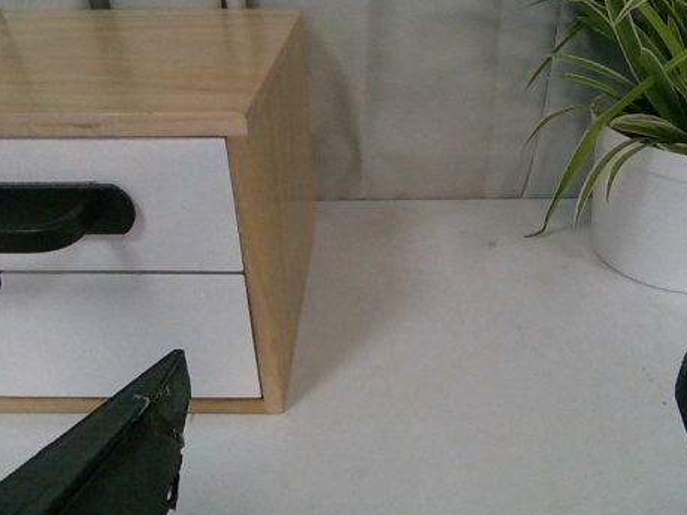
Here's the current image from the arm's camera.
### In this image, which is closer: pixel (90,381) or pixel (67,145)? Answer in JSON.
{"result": "pixel (67,145)"}

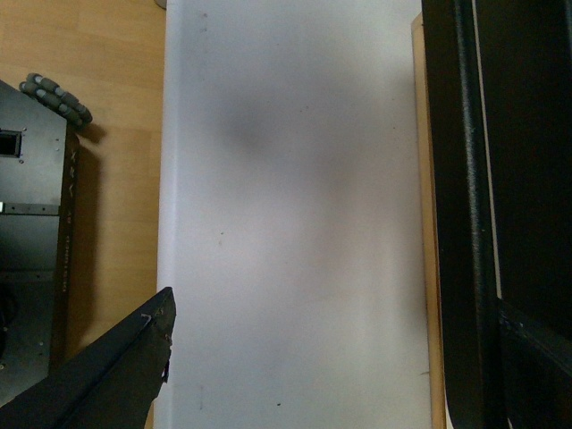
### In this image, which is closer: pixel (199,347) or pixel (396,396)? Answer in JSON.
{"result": "pixel (199,347)"}

